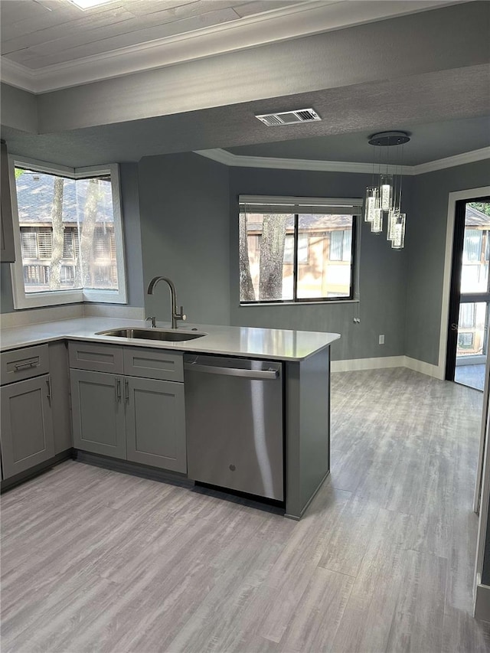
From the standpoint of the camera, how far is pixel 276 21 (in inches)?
80.7

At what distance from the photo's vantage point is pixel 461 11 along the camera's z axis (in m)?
1.80

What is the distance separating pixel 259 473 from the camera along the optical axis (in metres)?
2.51

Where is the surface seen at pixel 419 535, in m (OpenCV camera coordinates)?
(0.90, 1.08, 2.32)

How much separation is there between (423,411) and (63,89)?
3894 mm

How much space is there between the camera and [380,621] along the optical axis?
1755mm

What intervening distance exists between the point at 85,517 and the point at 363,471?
1.77 metres

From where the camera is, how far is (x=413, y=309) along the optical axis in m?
5.77

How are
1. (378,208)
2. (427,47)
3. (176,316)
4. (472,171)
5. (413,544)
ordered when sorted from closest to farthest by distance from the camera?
(427,47), (413,544), (176,316), (378,208), (472,171)

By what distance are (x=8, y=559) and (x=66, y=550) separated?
26 cm

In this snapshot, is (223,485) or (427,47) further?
(223,485)

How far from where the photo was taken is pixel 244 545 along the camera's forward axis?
224 centimetres

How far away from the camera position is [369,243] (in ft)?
18.4

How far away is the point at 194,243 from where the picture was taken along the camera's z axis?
4414mm

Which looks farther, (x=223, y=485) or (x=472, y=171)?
(x=472, y=171)

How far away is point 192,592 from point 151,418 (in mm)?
1127

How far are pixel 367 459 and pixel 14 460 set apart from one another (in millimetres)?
2340

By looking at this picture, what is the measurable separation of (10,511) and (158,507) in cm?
83

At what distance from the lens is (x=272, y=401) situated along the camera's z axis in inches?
94.7

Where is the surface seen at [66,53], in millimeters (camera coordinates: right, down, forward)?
(-980, -1494, 2455)

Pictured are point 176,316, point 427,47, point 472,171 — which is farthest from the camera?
point 472,171

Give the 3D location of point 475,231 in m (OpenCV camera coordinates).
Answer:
(2.52, -1.03, 4.88)

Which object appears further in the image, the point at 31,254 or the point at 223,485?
the point at 31,254
